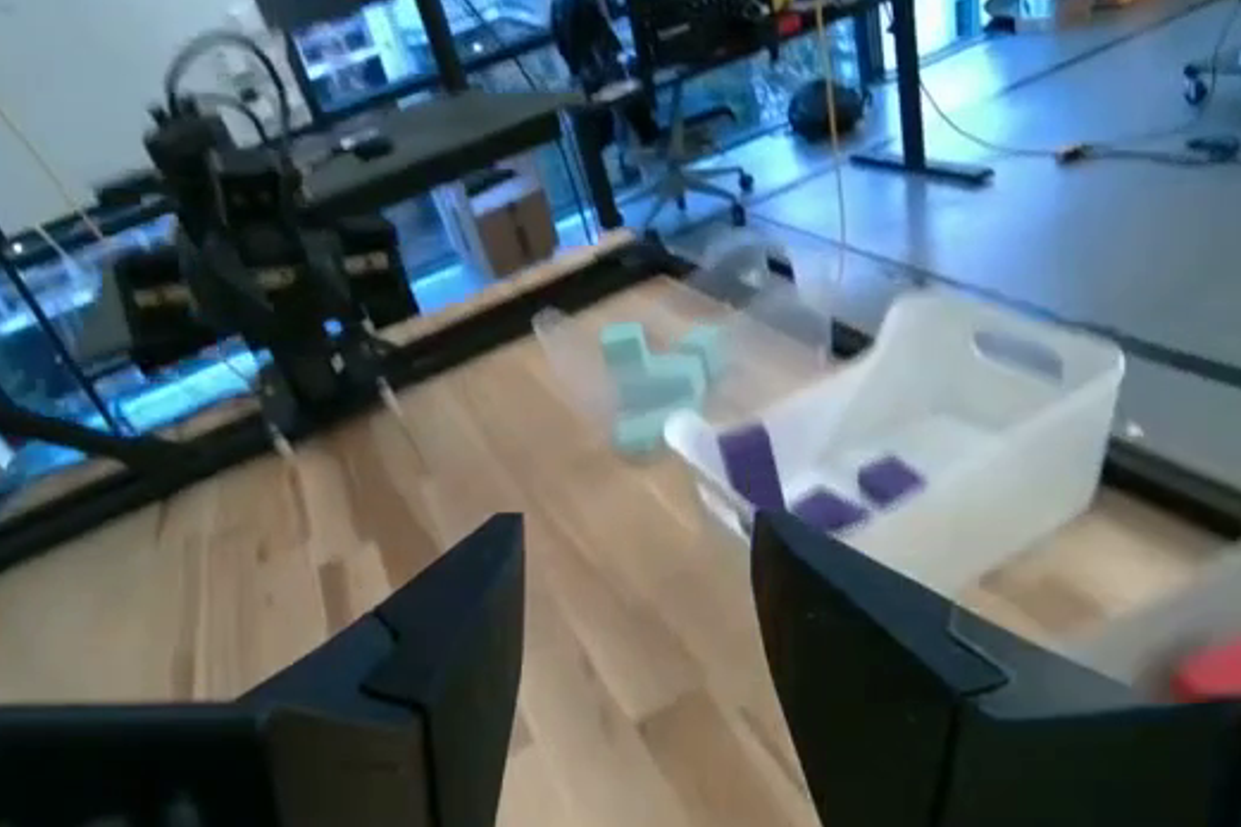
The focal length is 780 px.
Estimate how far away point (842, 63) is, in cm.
378.8
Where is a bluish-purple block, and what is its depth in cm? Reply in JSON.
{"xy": [746, 454], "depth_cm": 39.4}
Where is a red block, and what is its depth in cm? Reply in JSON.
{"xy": [1239, 668], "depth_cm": 24.0}
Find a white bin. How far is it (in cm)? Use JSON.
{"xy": [975, 396], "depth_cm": 45.9}
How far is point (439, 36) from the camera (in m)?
1.373
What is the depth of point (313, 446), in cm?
71.2
